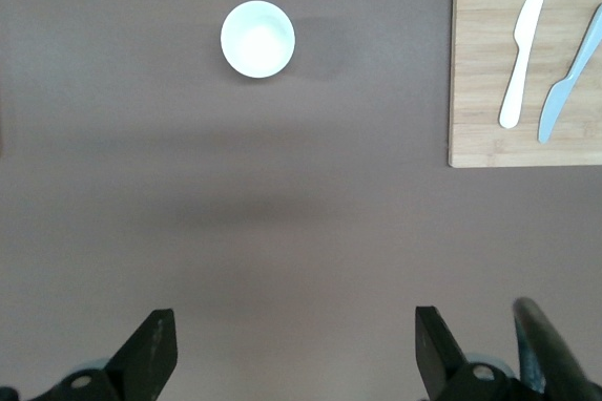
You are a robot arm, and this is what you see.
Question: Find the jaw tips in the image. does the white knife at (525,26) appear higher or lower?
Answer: higher

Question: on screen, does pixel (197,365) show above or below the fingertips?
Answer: below

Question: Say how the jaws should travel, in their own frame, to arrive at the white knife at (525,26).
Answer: right 24.9 cm, then up 18.4 cm, then forward 32.3 cm

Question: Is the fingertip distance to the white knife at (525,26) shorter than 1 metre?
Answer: yes

